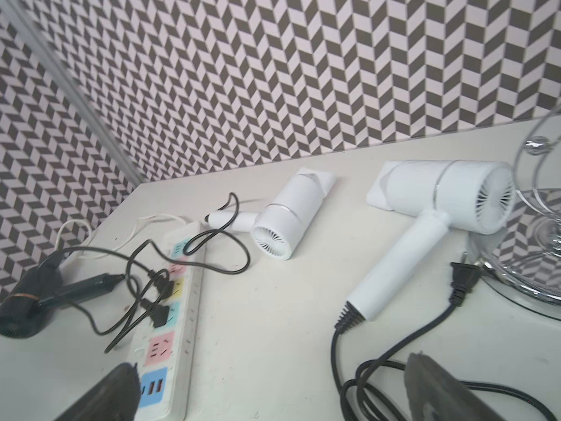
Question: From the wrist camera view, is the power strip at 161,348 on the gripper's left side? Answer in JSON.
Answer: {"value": true}

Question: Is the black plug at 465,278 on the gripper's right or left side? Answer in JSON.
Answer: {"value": "right"}

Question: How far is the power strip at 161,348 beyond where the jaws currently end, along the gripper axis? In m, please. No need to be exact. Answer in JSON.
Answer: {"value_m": 0.16}

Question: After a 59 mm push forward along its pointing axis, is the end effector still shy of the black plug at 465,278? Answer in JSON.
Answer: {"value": true}

